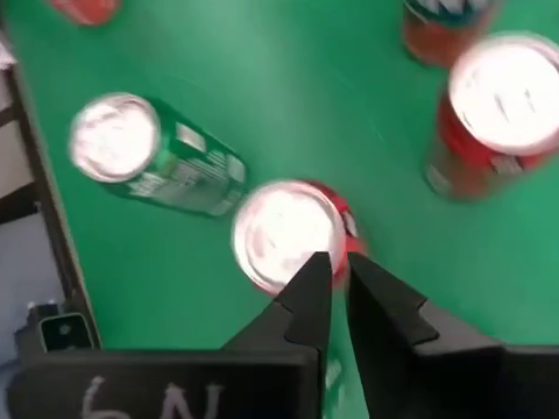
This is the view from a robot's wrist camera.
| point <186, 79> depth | 14 inches |
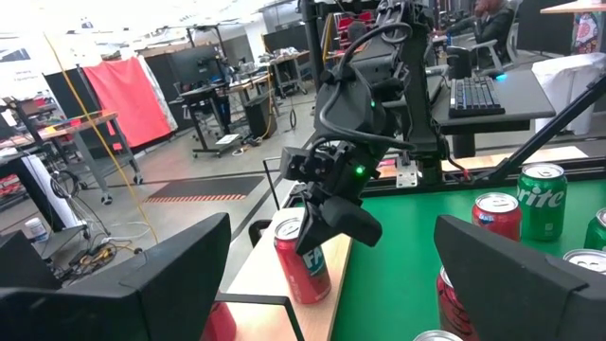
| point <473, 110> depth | 38 inches |
